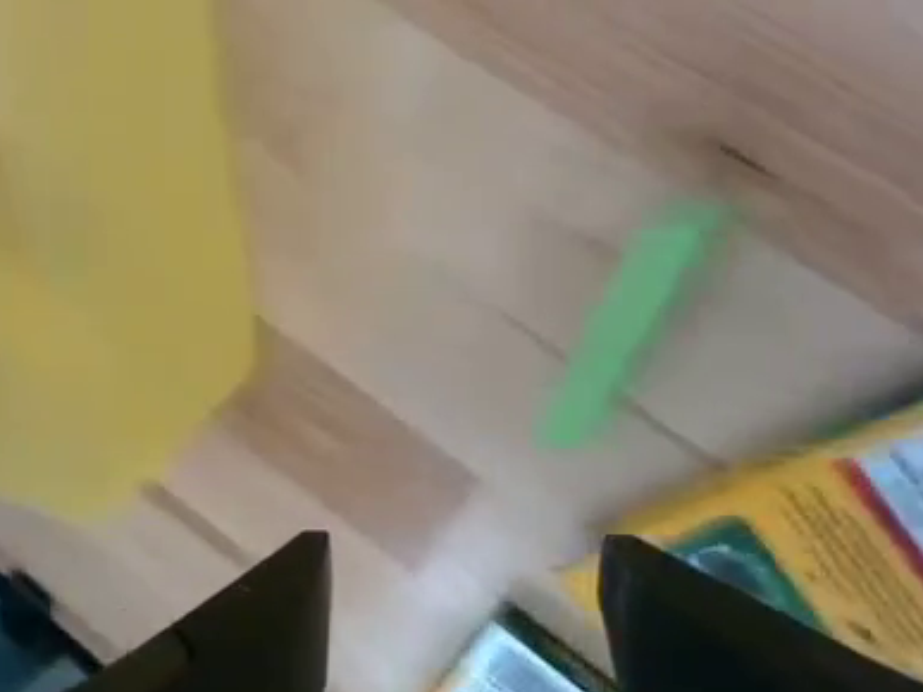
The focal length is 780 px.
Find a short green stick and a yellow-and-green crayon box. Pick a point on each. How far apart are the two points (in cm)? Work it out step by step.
Short green stick: at (633, 323), depth ≈ 16.7 cm
Yellow-and-green crayon box: at (919, 550), depth ≈ 14.8 cm
Gap across the image ≈ 6.8 cm
Depth gap = 16.7 - 14.8 = 1.9 cm
Distance = √(gap across the image² + depth gap²) = √(6.8² + 1.9²) = 7.1 cm
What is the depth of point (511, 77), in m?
0.157
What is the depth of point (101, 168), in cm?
22.8
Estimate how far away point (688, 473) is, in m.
0.176
